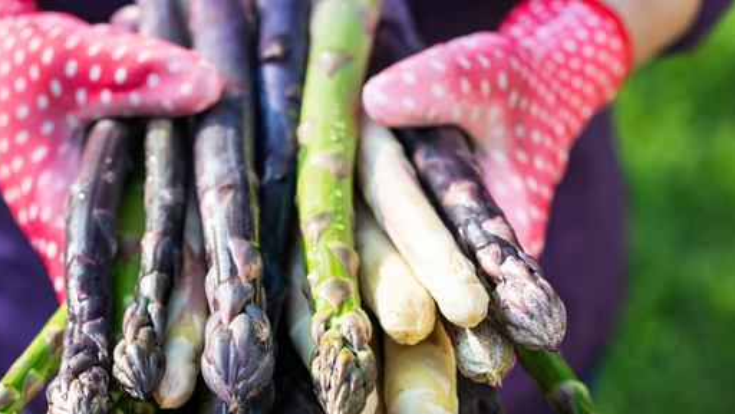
- how far is it the white asparagus spear at (417, 226) to the asparagus tip at (239, 355)
In cm, please. Answer in JSON.
- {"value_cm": 6.7}
- how far is it point (204, 101) to point (643, 6)
In cm, please. Answer in JSON.
- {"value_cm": 18.7}
- how far is it point (142, 207) to point (3, 43)
In cm, please. Answer in JSON.
- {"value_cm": 8.3}
- Is the distance from the camera to the asparagus tip at (239, 355) smaller than the distance from the camera to point (3, 43)? Answer in JSON.
- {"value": true}
- Tell me how far into the scene the white asparagus spear at (417, 226) sits, measured from the camera. In cm, please. Answer in JSON.
- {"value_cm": 46.9}
- the depth at point (142, 207) (cm)? Answer in JSON.
- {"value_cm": 49.9}
- Order point (204, 101) and point (643, 6) by distance to the camera: which is closest? Answer in JSON.
- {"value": "point (204, 101)"}
